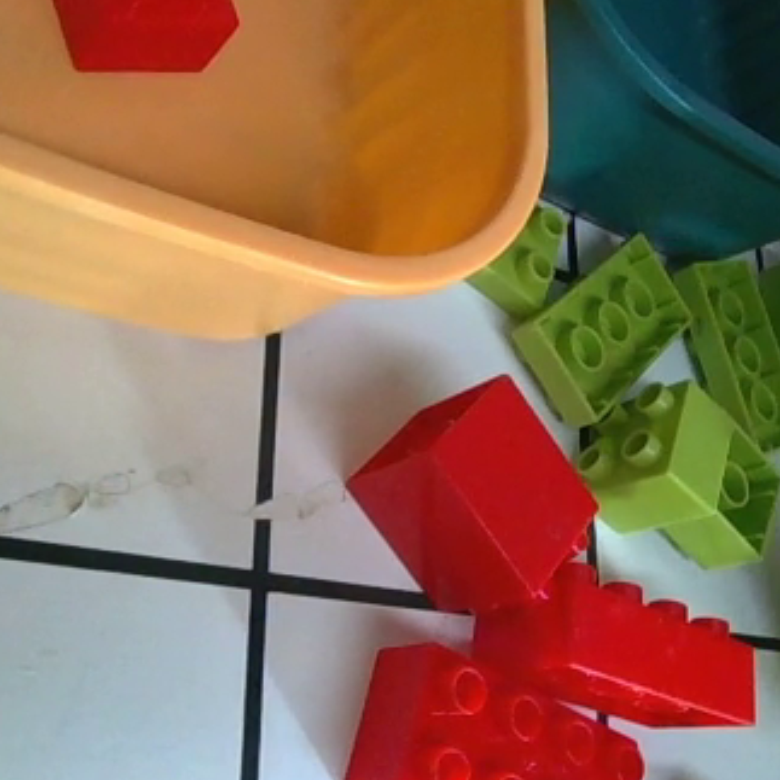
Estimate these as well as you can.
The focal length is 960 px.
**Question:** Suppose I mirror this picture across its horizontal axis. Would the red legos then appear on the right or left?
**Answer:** Right.

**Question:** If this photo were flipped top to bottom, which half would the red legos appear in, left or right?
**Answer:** Right.

